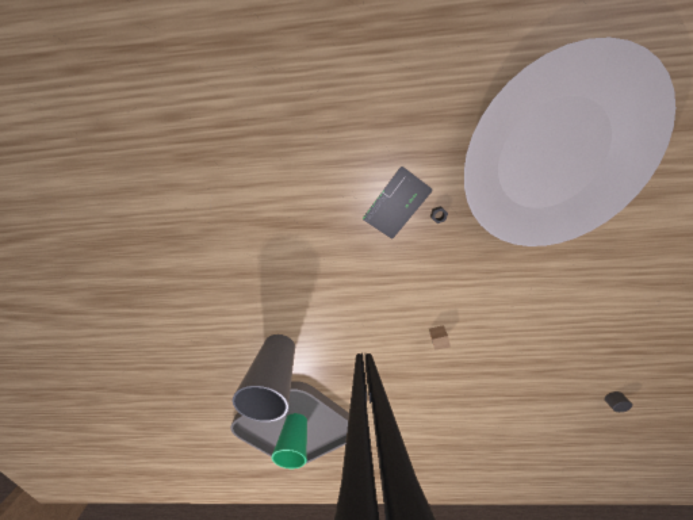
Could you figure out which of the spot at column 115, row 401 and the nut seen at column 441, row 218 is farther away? spot at column 115, row 401
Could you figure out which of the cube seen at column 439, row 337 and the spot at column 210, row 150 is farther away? cube seen at column 439, row 337
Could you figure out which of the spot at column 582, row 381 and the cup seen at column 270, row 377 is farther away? spot at column 582, row 381
